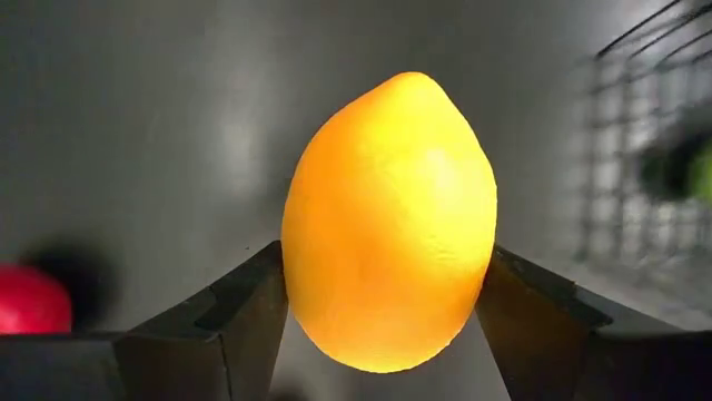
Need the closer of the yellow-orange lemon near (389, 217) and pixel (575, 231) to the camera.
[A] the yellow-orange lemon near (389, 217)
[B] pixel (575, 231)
A
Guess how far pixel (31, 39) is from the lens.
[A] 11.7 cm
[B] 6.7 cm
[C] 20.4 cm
C
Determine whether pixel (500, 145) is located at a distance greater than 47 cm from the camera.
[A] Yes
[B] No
B
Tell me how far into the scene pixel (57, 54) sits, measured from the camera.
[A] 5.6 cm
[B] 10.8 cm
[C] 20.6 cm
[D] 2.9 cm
C
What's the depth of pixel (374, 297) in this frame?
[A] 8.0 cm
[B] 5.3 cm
A
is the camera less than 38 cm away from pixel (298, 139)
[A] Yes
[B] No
A
